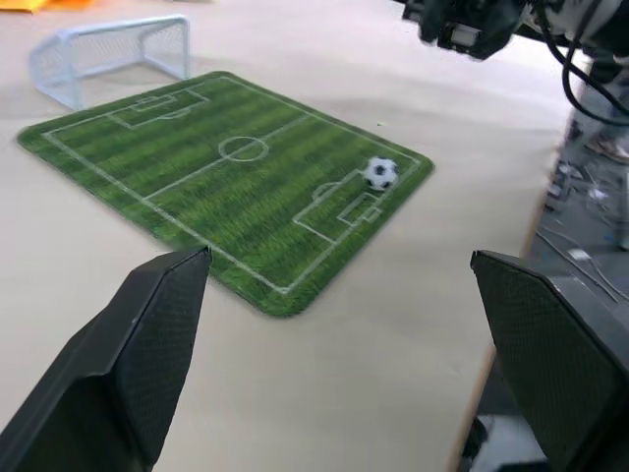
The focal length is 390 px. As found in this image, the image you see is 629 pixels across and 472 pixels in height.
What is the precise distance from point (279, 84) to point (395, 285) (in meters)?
0.267

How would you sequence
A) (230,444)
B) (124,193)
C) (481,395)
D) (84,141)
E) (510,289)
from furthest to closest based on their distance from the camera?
(84,141)
(124,193)
(481,395)
(230,444)
(510,289)

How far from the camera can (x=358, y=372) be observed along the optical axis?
160 mm

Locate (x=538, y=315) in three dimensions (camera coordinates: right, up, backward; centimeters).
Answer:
(4.3, -1.5, -7.3)

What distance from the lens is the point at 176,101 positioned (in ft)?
1.049

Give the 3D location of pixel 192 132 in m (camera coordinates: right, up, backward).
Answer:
(-0.089, 0.078, -0.286)

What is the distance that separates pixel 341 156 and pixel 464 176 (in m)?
0.096

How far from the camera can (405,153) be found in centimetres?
30.7

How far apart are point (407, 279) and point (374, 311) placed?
31 mm

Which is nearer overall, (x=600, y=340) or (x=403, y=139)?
(x=600, y=340)

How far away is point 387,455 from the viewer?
0.137 m

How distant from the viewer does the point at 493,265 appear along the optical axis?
91mm

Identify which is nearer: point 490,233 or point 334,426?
point 334,426

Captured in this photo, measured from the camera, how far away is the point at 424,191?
27.2 cm

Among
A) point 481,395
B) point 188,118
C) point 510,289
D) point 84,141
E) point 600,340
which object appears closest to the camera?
point 600,340

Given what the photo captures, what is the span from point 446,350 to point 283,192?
5.23 inches

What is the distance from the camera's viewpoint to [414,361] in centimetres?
16.8

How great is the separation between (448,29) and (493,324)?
213 millimetres

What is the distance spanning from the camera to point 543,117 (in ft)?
1.376

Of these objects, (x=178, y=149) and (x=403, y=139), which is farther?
(x=403, y=139)

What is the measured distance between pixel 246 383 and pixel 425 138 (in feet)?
0.871

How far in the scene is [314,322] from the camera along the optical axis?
0.578ft

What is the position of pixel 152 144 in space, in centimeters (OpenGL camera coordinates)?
(-11.1, 6.5, -26.7)
